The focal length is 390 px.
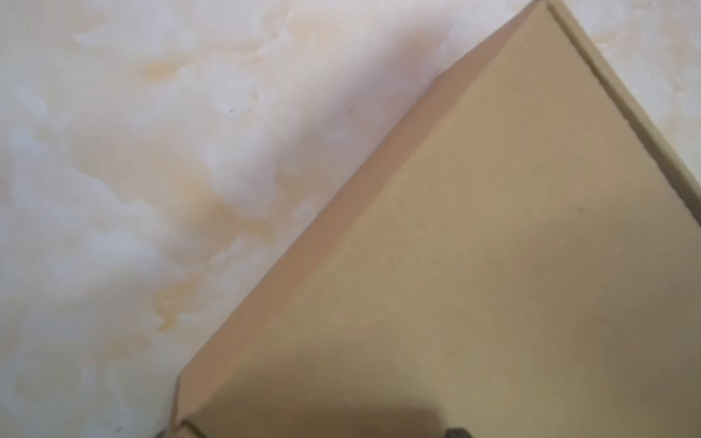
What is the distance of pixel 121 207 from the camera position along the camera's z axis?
11.5 cm

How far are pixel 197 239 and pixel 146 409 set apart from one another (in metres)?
0.05

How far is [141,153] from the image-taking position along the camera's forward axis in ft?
0.39

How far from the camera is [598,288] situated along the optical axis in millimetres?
121

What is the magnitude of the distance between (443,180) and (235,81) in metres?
0.08

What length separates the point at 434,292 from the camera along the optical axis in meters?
0.10

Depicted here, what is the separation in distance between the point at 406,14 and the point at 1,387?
0.18 metres

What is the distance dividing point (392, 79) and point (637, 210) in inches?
3.60

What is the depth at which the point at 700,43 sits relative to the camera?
23.8cm

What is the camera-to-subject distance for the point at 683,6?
23.5 cm

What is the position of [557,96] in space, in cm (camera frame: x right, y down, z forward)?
(5.9, -3.3, 12.0)

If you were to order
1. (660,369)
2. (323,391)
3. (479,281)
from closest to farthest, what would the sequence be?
(323,391) < (479,281) < (660,369)

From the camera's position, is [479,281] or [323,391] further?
[479,281]

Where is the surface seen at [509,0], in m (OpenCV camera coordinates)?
(0.070, -0.092, 0.187)

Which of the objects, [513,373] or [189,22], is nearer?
[513,373]

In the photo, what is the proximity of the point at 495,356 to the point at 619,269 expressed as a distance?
5.3 centimetres

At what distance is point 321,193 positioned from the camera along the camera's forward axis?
0.14m

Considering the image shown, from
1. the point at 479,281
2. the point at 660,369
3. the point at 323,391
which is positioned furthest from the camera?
the point at 660,369

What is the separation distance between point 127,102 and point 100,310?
0.06m

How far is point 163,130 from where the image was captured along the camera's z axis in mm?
123

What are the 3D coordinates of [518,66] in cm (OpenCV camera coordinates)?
(4.6, -3.9, 11.5)

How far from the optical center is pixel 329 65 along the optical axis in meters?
0.15
